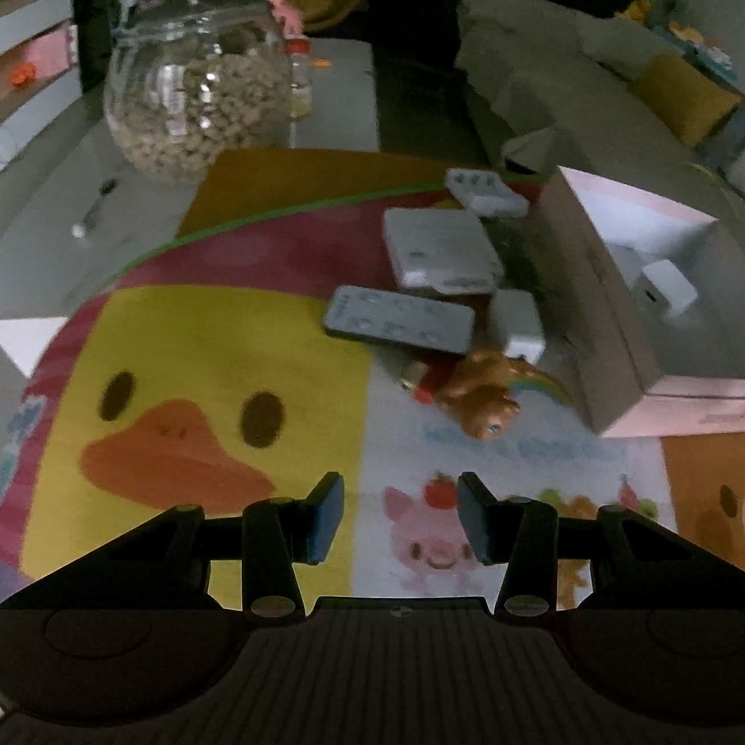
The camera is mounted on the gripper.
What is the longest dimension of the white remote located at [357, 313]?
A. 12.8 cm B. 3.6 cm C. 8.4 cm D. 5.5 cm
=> C
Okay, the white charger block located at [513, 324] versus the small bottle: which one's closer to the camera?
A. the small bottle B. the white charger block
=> B
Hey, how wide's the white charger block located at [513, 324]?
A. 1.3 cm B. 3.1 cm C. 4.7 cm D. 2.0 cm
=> B
